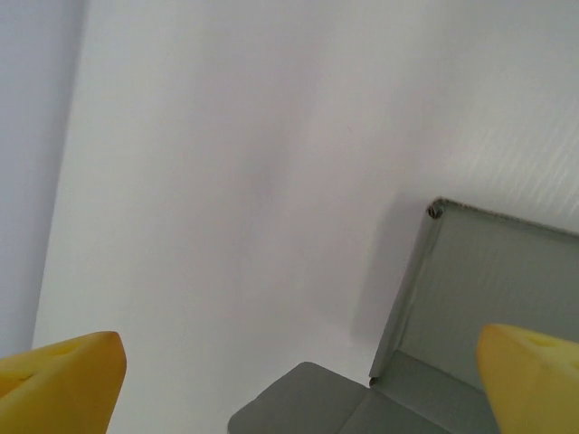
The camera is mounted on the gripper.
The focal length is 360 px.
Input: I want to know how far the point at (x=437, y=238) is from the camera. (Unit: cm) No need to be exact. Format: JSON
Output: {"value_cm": 22}
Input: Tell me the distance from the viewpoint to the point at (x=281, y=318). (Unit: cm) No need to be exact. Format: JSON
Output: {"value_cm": 27}
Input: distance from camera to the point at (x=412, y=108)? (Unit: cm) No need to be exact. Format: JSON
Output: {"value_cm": 22}
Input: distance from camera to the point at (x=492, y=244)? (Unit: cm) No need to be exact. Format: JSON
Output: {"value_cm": 20}
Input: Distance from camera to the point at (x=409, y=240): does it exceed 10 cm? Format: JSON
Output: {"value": true}
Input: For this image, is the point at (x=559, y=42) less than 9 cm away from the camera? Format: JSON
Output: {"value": false}
